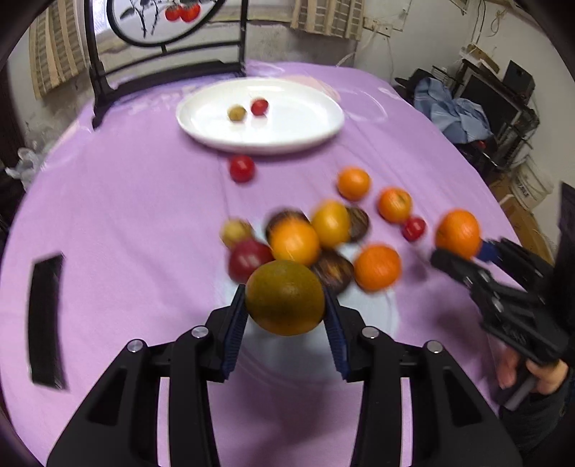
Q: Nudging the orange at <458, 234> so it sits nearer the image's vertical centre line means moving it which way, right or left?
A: left
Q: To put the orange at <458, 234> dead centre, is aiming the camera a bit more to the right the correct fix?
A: yes
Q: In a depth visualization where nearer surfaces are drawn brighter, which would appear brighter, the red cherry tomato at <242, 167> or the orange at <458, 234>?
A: the orange
